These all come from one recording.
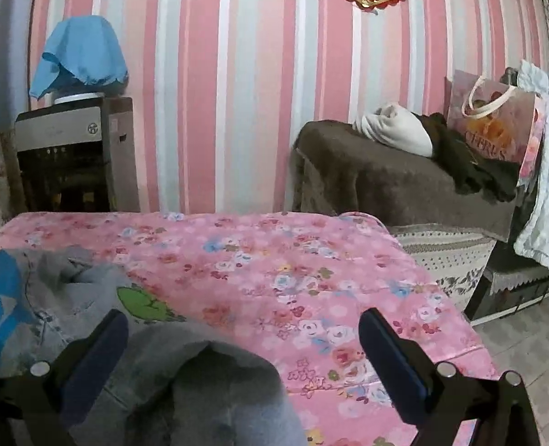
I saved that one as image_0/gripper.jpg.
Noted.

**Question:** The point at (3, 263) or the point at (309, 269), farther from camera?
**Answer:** The point at (309, 269)

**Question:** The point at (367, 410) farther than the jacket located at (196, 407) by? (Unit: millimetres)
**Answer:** About 82 mm

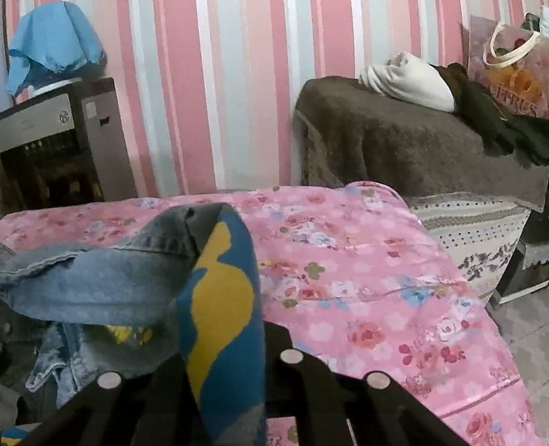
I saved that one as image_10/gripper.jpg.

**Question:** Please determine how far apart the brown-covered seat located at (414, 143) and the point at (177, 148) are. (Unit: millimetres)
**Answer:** About 805 mm

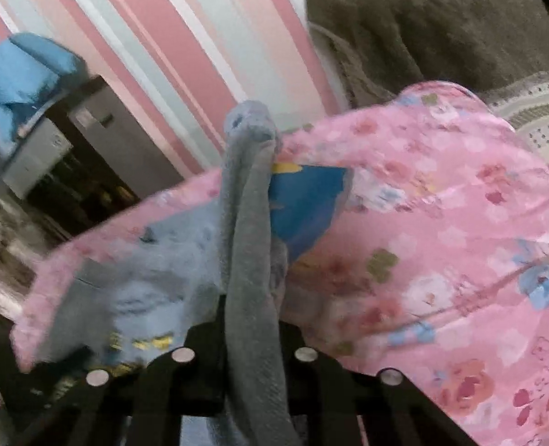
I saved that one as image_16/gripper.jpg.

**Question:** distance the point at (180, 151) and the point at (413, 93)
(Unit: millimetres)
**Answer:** About 816 mm

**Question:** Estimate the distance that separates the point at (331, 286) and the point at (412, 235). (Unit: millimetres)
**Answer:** About 80 mm

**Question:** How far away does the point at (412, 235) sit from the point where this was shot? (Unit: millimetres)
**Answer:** About 213 mm

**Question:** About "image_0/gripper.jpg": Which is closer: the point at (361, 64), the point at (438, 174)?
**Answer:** The point at (438, 174)

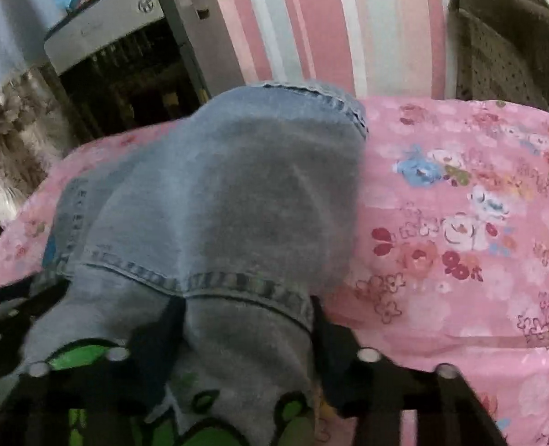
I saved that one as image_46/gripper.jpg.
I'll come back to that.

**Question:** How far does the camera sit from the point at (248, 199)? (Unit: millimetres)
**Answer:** About 115 mm

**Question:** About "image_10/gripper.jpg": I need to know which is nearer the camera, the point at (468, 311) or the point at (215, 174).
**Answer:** The point at (468, 311)

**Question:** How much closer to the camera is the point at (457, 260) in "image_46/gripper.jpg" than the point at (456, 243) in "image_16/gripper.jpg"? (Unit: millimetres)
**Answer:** 46 mm

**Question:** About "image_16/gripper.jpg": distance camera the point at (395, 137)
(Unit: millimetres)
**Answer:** About 302 mm

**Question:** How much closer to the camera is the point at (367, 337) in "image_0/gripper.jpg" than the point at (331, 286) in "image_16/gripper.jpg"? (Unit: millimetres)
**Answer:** 113 mm

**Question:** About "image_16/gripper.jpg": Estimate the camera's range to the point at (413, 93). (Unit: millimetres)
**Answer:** About 344 mm

